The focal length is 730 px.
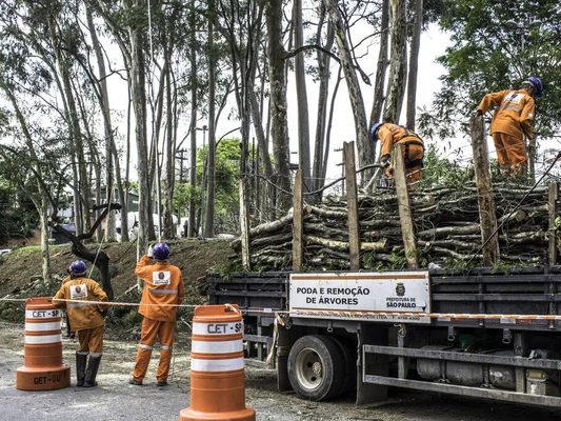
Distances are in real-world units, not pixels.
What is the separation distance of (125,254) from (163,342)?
18.2 meters

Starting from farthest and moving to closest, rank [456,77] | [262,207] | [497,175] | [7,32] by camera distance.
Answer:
1. [7,32]
2. [456,77]
3. [262,207]
4. [497,175]

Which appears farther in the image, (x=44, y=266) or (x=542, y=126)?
(x=44, y=266)

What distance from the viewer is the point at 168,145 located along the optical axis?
34.6 m

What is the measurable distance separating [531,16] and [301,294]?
17797mm

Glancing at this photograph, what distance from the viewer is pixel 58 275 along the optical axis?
27553mm

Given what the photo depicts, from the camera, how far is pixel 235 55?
2417 centimetres

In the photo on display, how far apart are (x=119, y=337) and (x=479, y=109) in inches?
413

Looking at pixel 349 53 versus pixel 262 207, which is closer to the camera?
pixel 262 207

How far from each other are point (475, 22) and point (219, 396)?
2003 centimetres

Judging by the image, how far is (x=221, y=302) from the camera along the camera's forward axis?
10.4 m

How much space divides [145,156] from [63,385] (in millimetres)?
11190

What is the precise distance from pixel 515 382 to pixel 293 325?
325 centimetres

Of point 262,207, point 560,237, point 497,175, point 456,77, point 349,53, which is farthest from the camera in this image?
point 456,77

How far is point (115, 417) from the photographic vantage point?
7.77m

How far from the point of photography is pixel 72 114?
84.7ft

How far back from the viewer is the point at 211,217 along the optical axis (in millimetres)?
30736

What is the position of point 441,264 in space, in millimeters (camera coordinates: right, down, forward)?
(1691, 569, 7608)

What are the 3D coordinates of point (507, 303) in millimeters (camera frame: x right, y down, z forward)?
(2140, 877, 6812)

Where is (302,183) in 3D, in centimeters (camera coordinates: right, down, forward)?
(29, -35, 946)

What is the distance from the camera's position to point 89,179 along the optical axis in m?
30.9

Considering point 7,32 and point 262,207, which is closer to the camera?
point 262,207

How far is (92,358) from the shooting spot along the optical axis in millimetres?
9766
